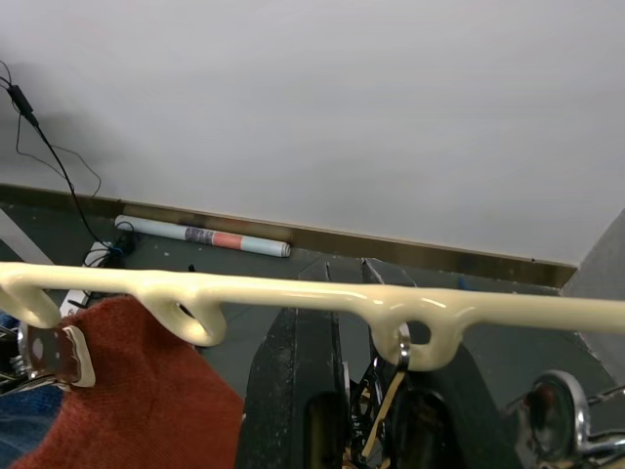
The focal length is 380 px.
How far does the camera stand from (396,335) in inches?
2.46

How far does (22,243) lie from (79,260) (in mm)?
188

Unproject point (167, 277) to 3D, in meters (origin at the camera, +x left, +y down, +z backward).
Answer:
(0.024, 0.007, -0.064)

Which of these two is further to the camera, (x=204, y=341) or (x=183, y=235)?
(x=183, y=235)

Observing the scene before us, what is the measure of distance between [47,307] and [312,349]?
52 millimetres

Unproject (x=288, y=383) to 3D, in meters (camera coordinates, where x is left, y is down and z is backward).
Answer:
(0.003, 0.023, -0.060)

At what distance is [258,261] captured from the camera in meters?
1.065

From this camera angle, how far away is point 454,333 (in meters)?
0.061

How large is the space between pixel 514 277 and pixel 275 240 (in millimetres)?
641

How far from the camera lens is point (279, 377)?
6.1cm

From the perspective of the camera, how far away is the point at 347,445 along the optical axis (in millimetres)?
63

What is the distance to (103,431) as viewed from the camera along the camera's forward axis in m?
0.115

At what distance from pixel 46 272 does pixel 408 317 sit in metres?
0.062

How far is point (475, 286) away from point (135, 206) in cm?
103.5

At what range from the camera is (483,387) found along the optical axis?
2.52 inches

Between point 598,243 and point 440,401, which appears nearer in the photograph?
point 440,401

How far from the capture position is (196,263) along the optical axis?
3.523 feet

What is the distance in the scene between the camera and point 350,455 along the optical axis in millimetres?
65

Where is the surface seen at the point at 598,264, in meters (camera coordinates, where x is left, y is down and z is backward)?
(-0.643, 0.064, -0.838)

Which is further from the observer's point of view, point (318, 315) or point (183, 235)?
point (183, 235)

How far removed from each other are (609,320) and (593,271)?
3.253ft
